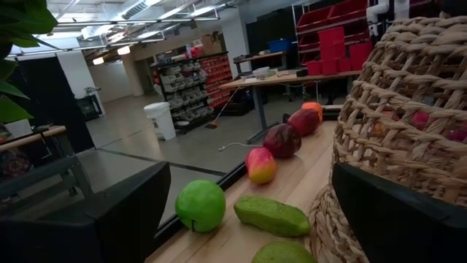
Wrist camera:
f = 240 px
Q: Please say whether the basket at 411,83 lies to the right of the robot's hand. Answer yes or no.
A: Yes
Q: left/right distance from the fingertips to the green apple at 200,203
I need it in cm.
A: 6cm left, approximately.
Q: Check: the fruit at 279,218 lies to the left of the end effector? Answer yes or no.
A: No
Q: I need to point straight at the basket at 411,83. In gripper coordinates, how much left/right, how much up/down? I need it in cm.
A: Move 13cm right and 3cm up.
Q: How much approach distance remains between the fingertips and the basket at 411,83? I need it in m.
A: 0.09m ahead.
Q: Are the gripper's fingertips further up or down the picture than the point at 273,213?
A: The gripper's fingertips are further up in the picture.
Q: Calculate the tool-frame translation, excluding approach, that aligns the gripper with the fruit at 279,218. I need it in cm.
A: You'd move 5cm right and 17cm down.
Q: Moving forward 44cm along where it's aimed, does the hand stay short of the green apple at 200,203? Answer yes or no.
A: No
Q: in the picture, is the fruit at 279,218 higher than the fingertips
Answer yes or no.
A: No.
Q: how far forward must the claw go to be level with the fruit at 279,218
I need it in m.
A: The fruit at 279,218: 0.18m.
